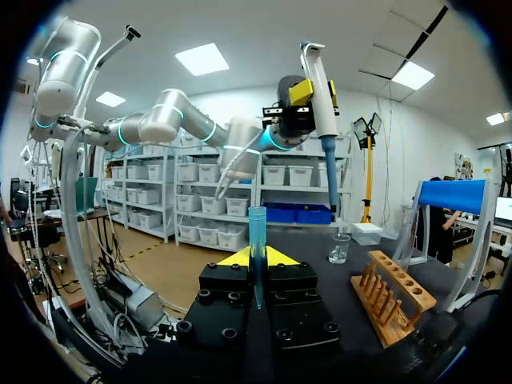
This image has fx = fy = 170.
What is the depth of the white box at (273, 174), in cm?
200.8
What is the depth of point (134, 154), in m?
2.62
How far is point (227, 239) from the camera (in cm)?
204.7
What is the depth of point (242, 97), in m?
2.56
